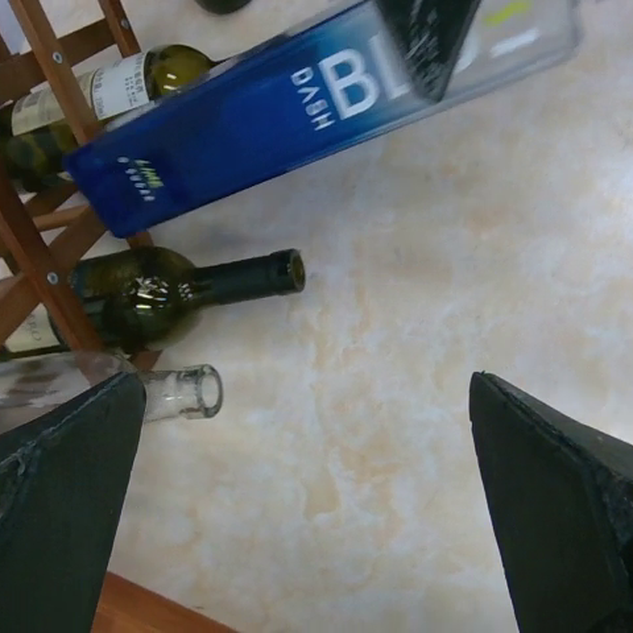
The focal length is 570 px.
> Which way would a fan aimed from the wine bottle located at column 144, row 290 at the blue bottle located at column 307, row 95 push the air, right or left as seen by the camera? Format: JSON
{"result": "right"}
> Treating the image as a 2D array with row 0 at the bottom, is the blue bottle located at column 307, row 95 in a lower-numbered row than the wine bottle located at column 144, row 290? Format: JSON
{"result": "no"}
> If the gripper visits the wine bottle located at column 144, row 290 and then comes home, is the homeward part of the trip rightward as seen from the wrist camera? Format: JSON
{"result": "yes"}
